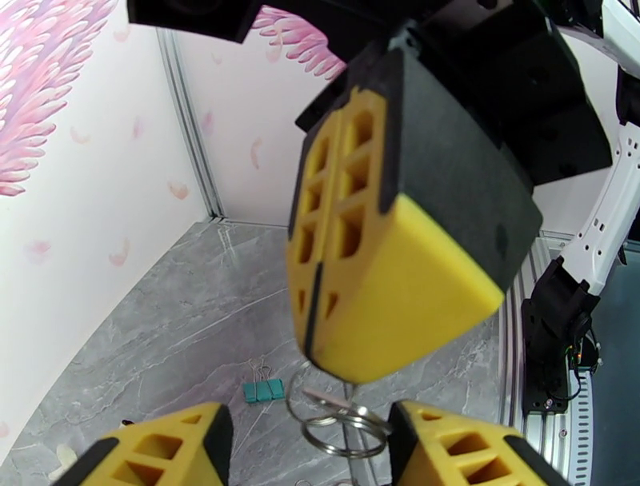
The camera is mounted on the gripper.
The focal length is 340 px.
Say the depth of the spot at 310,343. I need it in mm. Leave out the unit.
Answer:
67
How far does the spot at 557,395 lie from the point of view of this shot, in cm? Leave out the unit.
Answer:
30.1
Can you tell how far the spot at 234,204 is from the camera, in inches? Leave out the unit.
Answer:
34.4
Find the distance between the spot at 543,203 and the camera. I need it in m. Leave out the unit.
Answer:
0.560
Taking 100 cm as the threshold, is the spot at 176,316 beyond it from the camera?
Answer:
no
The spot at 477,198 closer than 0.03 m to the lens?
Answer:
no
